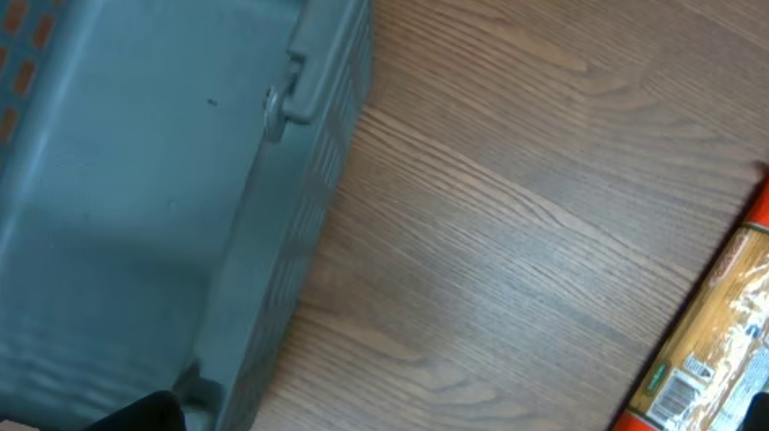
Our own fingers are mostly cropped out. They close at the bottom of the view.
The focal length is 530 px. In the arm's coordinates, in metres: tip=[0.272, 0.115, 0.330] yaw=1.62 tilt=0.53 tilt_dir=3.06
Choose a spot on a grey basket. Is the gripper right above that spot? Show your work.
Grey basket: at (151, 67)
Spot straight below the gripper: (421, 307)
Error right in the picture ≈ -0.217 m
Error up in the picture ≈ 0.189 m
Picture right, in the arm's axes = (cos(yaw), sin(yaw)) = (cos(1.62), sin(1.62)) = (-0.049, 0.999)
Picture up, in the arm's axes = (-sin(yaw), cos(yaw)) = (-0.999, -0.049)
Move = error right × picture right + error up × picture up = -0.217 × (-0.049, 0.999) + 0.189 × (-0.999, -0.049) = (-0.178, -0.226) m
Target = tip + move = (0.272, 0.115) + (-0.178, -0.226) = (0.094, -0.111) m
Length of the move = √((-0.178)² + (-0.226)²) = 0.288 m
Lined up (within 0.02 m)? 0.288 ≥ 0.02, so no
